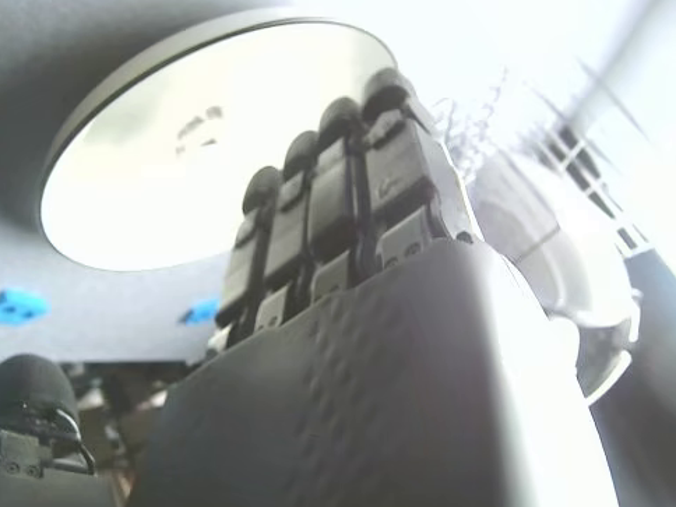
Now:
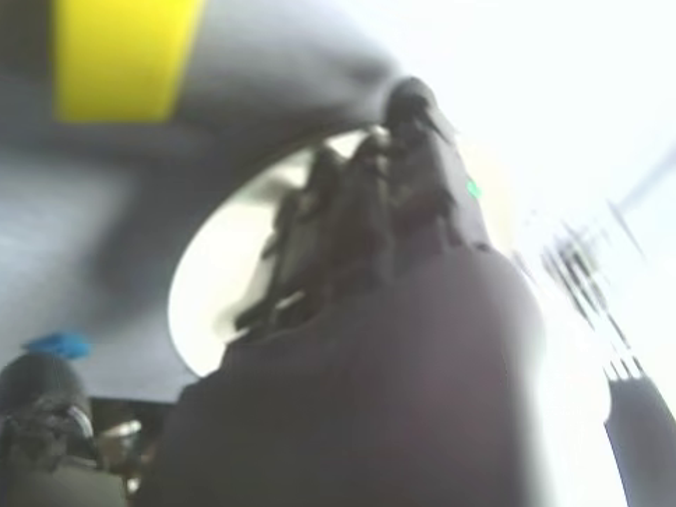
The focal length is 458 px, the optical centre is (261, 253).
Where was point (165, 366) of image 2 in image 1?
[145, 321]
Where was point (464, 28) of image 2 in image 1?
out of view
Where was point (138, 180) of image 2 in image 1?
out of view
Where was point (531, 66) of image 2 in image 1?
out of view
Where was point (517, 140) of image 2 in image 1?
out of view
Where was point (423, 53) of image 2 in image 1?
out of view
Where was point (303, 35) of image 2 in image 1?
out of view
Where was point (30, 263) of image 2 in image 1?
out of view
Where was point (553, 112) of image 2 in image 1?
out of view
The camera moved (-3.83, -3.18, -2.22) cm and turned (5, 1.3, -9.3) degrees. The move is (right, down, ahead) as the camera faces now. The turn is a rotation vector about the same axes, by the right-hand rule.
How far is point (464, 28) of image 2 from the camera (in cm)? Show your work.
Same point in image 1: out of view, so can't triangulate
Depth: about 16.2 cm
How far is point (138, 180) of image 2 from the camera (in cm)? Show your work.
Same point in image 1: out of view, so can't triangulate
Depth: about 18.1 cm
